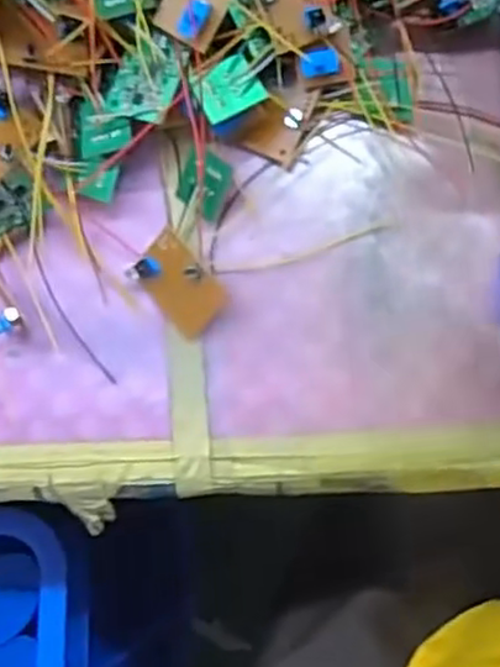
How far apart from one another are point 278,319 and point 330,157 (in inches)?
3.08

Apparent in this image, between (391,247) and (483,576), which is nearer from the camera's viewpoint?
(391,247)

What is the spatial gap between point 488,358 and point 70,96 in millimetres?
221

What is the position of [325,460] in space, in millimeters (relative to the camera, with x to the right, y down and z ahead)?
(34, 56, 360)

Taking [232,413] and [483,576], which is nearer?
[232,413]

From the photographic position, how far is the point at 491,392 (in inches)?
13.66

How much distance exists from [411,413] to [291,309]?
0.229 feet

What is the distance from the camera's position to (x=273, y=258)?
0.360 metres

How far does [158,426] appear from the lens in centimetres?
37.0

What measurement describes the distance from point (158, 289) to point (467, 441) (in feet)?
0.499

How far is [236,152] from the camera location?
367 mm

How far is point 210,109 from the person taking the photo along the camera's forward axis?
34.4cm

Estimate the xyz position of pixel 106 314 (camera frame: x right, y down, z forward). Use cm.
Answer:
(-6.5, -0.9, 37.4)

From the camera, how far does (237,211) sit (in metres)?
0.368

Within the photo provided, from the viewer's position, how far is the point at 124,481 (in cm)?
37.9

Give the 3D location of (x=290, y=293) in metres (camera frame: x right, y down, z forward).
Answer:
(0.019, -0.018, 0.357)

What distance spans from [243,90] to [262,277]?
8.2cm

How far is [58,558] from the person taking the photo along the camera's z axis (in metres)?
0.497

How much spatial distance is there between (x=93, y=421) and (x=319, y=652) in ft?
0.619

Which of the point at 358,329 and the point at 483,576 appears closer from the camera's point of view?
the point at 358,329

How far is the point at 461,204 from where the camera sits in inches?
14.04
